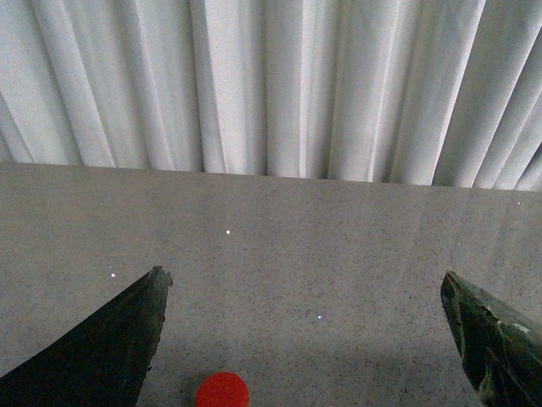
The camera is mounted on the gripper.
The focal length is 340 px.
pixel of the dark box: no dark box in this image
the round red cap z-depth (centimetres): 23.5
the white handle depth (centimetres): white handle not found
